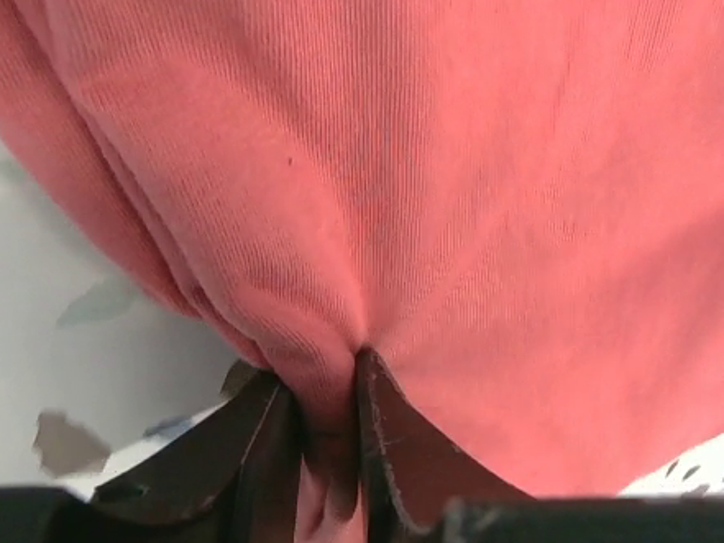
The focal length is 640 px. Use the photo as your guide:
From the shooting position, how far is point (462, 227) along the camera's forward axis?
120mm

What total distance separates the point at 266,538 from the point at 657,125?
0.110 meters

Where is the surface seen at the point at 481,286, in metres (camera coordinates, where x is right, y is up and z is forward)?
(0.025, -0.003, 0.132)

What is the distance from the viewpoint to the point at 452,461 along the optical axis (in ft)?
0.273

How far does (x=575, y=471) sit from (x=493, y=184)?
0.337 ft

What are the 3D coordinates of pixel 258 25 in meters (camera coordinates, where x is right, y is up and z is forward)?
(-0.014, 0.034, 0.086)

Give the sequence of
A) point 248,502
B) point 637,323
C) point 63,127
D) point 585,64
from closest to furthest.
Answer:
point 248,502
point 63,127
point 585,64
point 637,323

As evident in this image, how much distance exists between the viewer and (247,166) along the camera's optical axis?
0.309 feet

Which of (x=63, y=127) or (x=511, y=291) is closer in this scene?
(x=63, y=127)

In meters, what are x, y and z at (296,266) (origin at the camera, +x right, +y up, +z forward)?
(-0.011, 0.001, 0.104)

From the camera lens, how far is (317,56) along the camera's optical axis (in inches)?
3.60

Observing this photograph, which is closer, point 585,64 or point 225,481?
point 225,481

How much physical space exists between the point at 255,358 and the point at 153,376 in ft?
0.092

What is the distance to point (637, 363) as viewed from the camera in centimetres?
16.9

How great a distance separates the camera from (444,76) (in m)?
0.100

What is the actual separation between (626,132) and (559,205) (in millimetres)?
20

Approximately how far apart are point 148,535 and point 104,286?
0.279ft

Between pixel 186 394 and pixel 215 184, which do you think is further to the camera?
pixel 186 394

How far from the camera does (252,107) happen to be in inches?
3.63

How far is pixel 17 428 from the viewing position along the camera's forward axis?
0.124 m

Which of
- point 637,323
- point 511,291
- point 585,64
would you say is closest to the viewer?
point 585,64

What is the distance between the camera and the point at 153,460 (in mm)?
85

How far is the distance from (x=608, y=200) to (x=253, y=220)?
0.263 ft
